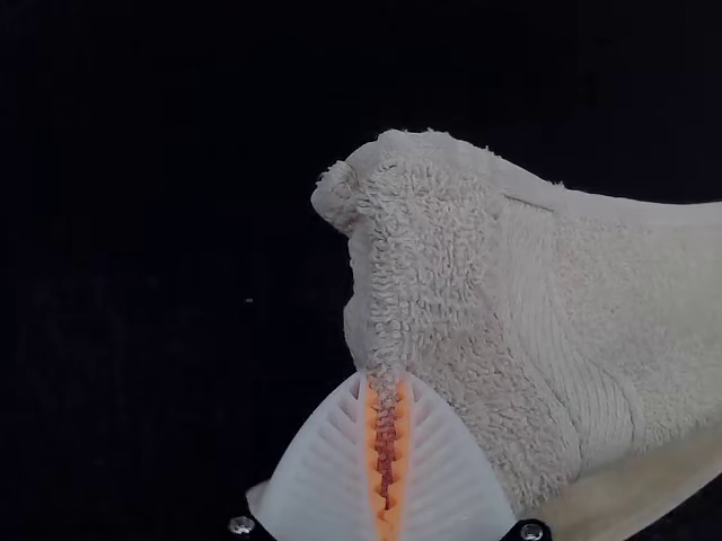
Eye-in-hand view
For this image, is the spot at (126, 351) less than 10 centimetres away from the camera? No
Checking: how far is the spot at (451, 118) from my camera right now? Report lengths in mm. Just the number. 307
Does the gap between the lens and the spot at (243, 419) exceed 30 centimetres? No
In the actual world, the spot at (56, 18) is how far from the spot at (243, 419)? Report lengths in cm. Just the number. 27.8
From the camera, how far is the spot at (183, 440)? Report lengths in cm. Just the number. 20.8
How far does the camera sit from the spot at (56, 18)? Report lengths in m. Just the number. 0.297
